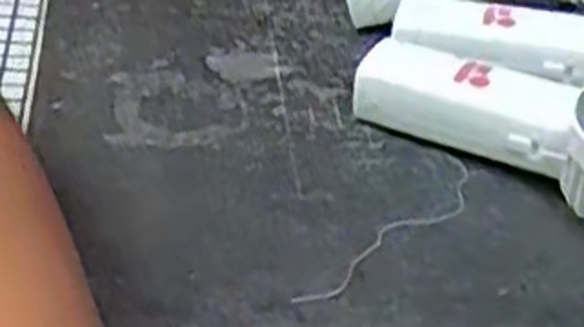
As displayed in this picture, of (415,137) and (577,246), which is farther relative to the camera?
(415,137)

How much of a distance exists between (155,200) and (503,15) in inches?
6.34

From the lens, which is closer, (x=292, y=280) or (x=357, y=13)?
(x=292, y=280)

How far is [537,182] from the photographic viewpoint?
36.4 cm

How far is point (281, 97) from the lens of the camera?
1.292 ft

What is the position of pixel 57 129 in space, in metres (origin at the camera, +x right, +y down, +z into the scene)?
(-0.082, -0.012, 0.367)

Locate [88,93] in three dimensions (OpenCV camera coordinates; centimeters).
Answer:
(-7.4, -2.5, 37.8)

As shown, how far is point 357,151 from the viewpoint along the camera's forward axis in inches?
14.71

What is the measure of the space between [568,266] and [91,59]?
18.8 cm

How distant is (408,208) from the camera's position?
35.0 cm

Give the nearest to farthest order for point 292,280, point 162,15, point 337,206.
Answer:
1. point 292,280
2. point 337,206
3. point 162,15

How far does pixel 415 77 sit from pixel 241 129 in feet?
0.213

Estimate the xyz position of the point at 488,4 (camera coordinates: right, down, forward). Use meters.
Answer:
(0.077, -0.063, 0.413)

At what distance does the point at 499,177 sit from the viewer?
0.366 m

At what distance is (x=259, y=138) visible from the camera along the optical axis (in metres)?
0.372

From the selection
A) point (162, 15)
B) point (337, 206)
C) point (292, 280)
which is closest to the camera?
point (292, 280)

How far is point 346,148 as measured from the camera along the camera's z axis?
1.228ft

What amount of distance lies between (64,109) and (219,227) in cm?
8.5

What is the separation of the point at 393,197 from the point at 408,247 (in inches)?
1.05

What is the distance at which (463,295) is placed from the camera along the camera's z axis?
31.7 centimetres

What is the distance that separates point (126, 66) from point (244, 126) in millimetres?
53

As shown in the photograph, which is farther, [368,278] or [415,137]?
[415,137]

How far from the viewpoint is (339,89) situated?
0.403 meters
